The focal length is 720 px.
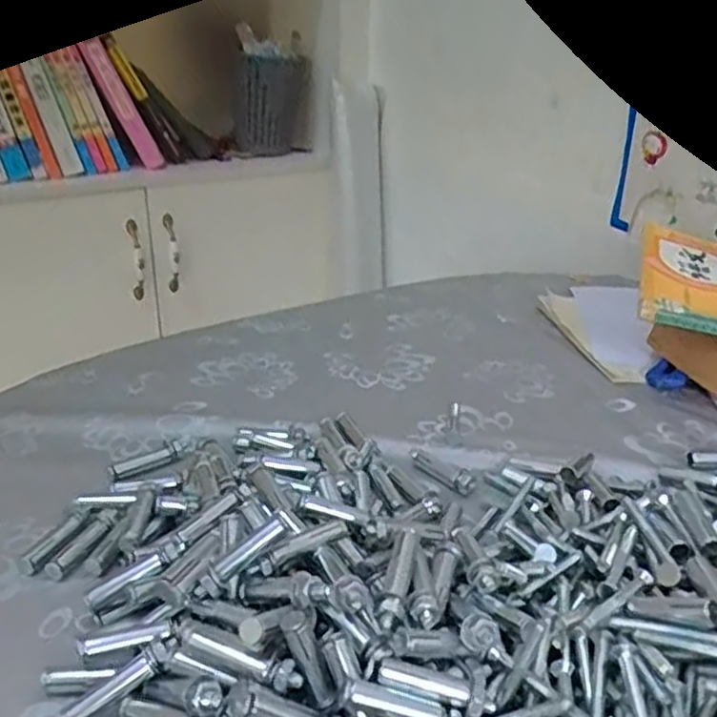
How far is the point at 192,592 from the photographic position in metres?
0.351

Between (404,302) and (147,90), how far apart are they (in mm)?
749

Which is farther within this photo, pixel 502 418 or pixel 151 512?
pixel 502 418

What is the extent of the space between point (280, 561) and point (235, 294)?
3.551ft

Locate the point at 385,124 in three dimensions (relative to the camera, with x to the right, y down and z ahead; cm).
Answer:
(5.2, -44.7, 137.7)

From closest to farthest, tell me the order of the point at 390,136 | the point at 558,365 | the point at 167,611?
1. the point at 167,611
2. the point at 558,365
3. the point at 390,136

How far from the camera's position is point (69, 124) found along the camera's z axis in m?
1.222

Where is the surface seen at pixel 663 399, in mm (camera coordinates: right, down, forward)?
(257, 34, 609)

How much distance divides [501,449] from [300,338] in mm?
261

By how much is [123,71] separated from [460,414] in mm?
975

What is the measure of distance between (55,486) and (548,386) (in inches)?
15.86

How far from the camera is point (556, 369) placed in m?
0.658

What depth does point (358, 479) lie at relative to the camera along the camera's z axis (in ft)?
1.486

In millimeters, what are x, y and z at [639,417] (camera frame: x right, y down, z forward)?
(225, 47, 578)

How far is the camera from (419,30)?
4.248 ft

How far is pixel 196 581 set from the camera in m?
0.352

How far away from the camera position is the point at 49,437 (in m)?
0.542

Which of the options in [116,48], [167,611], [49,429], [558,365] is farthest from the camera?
[116,48]

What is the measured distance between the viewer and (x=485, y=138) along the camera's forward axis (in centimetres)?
138.8

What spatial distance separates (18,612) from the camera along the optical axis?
0.384 meters

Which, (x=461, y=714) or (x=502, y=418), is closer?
(x=461, y=714)

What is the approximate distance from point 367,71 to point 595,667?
1.223 meters

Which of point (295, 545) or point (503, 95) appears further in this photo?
point (503, 95)
